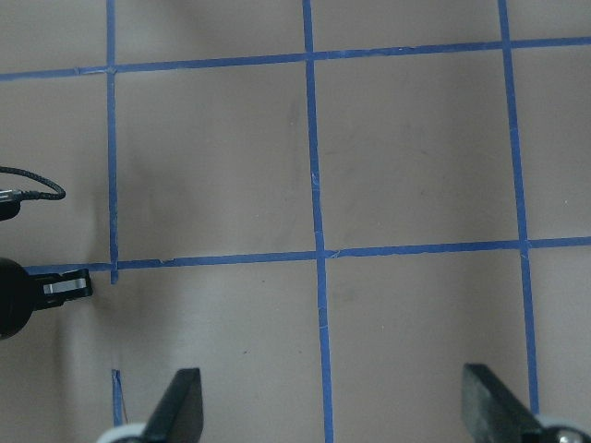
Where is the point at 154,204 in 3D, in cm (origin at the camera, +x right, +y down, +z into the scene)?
(-16.9, -2.2, 51.1)

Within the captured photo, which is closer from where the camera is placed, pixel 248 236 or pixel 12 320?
pixel 12 320

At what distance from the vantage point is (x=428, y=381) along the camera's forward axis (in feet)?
1.627

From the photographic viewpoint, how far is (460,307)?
49.9 centimetres

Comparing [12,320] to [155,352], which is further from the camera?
[155,352]

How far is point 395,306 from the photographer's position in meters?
0.500

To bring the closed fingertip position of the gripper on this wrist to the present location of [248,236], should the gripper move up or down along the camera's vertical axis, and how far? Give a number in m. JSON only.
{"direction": "up", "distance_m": 0.041}

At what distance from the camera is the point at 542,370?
19.42 inches

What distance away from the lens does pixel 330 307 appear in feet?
1.646

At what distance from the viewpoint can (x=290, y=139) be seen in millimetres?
511

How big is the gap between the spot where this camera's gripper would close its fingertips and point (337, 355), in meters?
0.354

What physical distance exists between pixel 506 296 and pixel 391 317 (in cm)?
13.6

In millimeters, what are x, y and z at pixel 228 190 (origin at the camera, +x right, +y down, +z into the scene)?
(-81, -38, 510)

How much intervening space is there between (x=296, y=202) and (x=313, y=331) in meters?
0.153

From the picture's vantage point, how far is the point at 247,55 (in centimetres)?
51.7

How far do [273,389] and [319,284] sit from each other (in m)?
0.133

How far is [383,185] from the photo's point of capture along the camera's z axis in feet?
1.663

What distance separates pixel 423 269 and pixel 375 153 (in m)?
0.147

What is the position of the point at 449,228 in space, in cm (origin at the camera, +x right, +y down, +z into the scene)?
(17.9, 0.7, 50.3)

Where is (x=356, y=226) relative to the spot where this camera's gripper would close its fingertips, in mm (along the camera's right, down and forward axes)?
(59, -53, 345)

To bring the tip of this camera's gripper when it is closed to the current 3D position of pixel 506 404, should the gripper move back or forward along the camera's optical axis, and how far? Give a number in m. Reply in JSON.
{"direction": "back", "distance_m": 0.043}

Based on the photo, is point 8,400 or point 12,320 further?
point 8,400

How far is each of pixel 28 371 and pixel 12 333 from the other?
0.118 m

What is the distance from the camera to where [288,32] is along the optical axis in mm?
517

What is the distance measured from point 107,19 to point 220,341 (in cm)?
41.4
